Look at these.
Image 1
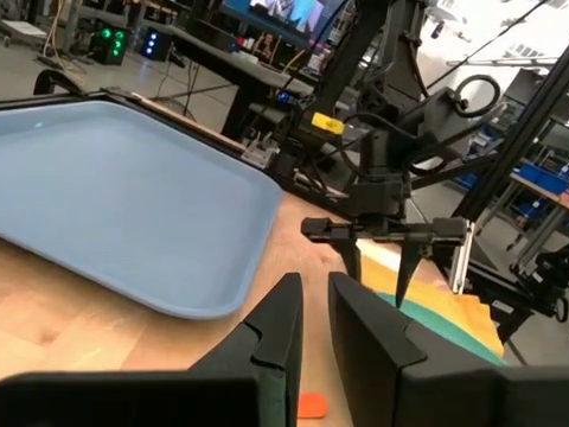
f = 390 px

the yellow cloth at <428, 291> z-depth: 0.636 meters
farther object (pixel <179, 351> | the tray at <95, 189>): The tray at <95, 189>
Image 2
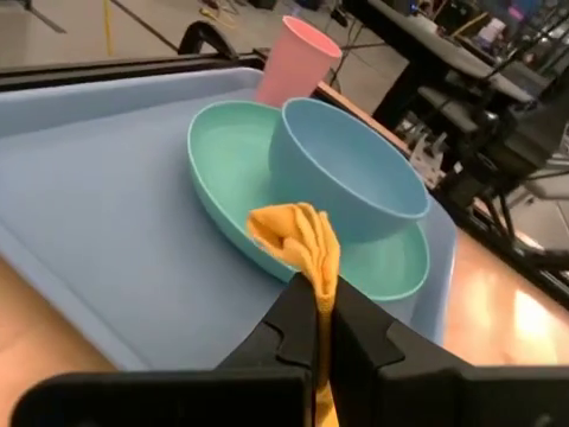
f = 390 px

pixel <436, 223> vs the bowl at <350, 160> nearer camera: The bowl at <350, 160>
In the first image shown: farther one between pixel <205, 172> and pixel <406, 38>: Pixel <205, 172>
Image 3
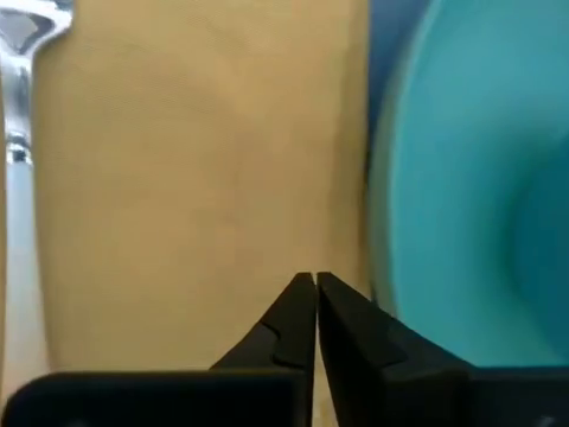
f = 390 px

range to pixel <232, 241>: 0.117 meters
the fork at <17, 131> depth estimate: 0.091 meters
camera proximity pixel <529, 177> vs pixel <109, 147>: Pixel <109, 147>
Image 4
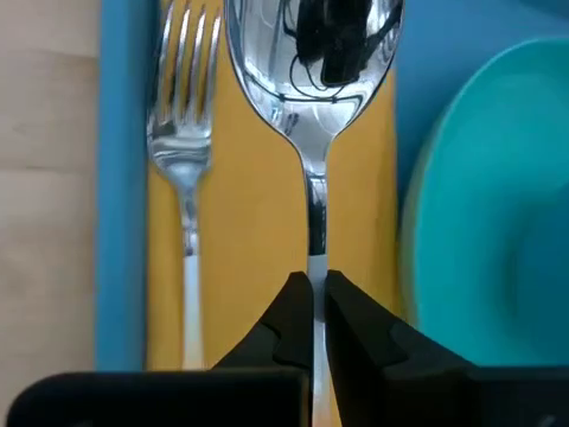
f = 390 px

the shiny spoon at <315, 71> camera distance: 0.093 meters
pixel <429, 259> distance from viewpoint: 0.210 meters
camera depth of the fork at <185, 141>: 0.151 meters
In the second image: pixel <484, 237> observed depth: 0.611 meters
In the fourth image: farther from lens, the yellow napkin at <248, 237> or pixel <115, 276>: The yellow napkin at <248, 237>
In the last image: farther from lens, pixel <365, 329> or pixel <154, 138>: Pixel <154, 138>
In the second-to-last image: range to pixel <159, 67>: 0.107 meters
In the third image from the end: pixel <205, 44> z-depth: 0.614 meters
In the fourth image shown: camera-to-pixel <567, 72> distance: 0.243 meters
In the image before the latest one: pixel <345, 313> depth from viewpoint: 0.079 meters
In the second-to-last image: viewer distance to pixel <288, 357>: 0.061 meters
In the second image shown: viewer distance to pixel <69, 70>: 0.346 meters
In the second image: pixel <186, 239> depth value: 0.295 meters
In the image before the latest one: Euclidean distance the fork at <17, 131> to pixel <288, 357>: 0.084 meters
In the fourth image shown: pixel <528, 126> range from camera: 0.249 meters
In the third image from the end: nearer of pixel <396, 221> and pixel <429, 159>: Pixel <396, 221>
